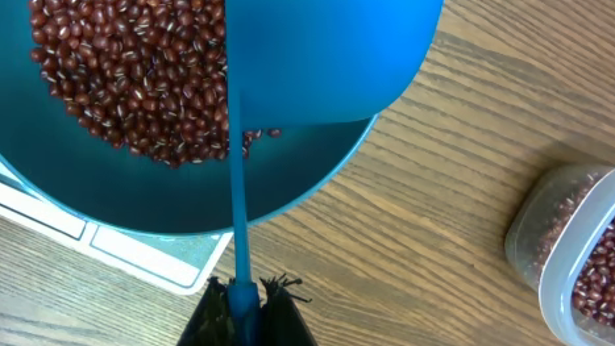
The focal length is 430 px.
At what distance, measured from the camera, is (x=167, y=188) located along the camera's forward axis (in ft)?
0.637

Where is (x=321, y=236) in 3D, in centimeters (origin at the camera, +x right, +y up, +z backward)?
(0.9, -4.1, -28.7)

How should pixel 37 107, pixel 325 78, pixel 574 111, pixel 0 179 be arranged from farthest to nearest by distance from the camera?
pixel 574 111
pixel 0 179
pixel 37 107
pixel 325 78

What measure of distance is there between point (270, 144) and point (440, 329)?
0.200 metres

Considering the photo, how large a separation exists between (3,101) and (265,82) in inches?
5.09

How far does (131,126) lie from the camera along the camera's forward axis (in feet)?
0.637

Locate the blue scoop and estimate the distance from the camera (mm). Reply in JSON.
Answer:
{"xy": [336, 23], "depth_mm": 84}

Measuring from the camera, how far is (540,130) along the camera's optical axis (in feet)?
0.972

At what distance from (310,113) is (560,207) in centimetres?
22.0

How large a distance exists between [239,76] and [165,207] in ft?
0.364

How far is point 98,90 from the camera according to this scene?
0.191 metres

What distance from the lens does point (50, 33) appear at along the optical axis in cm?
17.7

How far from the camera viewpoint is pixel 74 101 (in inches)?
7.32

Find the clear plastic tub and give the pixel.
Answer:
[534,233]

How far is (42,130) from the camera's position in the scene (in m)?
0.168

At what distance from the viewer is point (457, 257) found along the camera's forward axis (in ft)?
1.012

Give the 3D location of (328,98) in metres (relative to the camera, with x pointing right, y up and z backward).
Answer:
(0.004, 0.016, -0.094)

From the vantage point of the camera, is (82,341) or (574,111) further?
(574,111)

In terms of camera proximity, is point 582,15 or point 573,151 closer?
point 582,15
